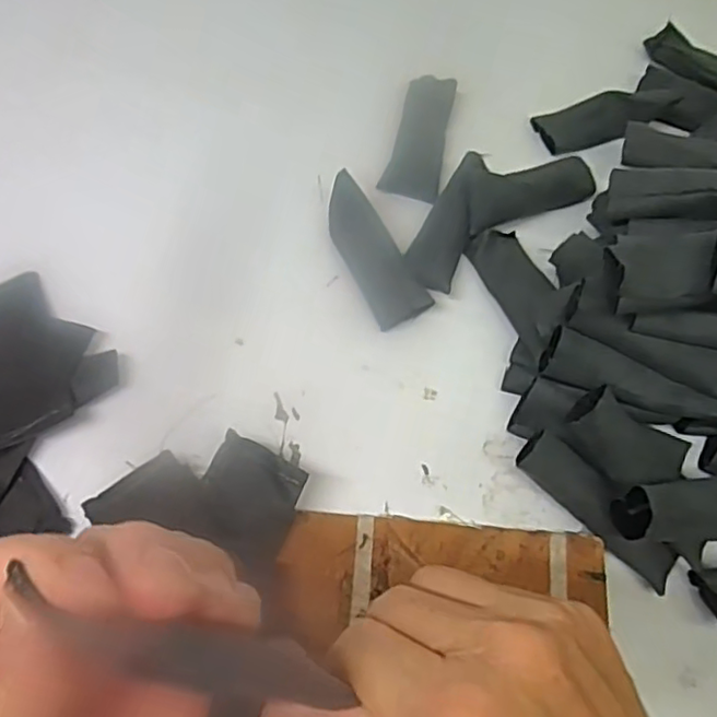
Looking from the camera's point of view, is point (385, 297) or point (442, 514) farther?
point (385, 297)

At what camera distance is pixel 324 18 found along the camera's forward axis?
0.629m

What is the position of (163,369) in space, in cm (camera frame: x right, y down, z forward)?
(-12.4, 0.7, 43.4)

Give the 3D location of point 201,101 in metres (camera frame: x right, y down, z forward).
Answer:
(-0.134, -0.220, 0.584)

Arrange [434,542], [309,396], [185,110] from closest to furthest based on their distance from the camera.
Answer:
[434,542] → [309,396] → [185,110]

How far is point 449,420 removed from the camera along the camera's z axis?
1.408 feet

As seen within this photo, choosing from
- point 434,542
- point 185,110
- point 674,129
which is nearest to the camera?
point 434,542

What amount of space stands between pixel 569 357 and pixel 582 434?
4.4 centimetres

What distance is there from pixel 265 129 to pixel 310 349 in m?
0.246

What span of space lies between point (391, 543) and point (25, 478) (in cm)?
21.5

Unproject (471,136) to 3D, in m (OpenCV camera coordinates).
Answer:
(0.086, -0.169, 0.521)

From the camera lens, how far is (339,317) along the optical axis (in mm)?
454

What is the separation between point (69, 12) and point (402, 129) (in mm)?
300

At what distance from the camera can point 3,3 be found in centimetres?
56.3

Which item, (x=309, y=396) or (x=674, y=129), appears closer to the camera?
(x=309, y=396)

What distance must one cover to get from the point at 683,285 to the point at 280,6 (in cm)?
45.8

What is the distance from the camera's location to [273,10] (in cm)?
61.9

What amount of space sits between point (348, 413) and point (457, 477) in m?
0.077

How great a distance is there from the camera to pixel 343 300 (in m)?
0.460

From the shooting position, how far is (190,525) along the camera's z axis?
381 millimetres

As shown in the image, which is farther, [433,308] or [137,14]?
[137,14]

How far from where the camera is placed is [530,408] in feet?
1.364

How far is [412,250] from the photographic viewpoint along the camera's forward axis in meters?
0.465
